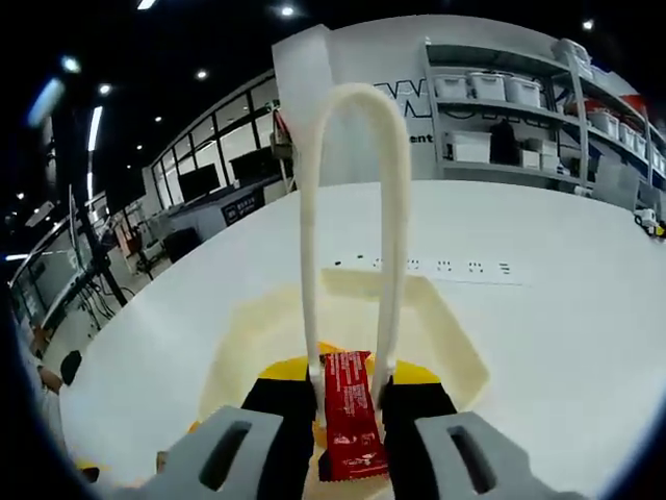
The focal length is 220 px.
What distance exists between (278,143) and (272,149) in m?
0.105

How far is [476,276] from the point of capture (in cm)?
23.4

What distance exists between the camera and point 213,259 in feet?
1.389

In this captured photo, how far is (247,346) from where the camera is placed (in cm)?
18.2

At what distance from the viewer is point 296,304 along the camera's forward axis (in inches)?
8.85

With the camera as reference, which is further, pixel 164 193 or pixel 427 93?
pixel 164 193

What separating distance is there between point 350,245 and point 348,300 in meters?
0.150

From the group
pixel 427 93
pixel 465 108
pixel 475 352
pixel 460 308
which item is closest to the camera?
pixel 475 352

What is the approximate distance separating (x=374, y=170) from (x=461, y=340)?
244.5 cm

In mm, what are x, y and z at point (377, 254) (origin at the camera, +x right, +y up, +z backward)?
(48, 9, -321)

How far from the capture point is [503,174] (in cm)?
161.7

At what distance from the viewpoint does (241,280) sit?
0.322 meters

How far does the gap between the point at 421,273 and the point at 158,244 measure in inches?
176.83

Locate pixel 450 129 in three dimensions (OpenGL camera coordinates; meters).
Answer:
(1.091, 1.353, -1.788)

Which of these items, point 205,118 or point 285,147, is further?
point 205,118

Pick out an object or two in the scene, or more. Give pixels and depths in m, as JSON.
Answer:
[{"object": "cream container", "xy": [458, 349], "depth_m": 0.133}, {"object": "red snack bar", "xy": [350, 429], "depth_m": 0.071}]

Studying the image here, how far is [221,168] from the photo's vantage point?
133.84 inches

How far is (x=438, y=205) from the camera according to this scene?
1.559ft
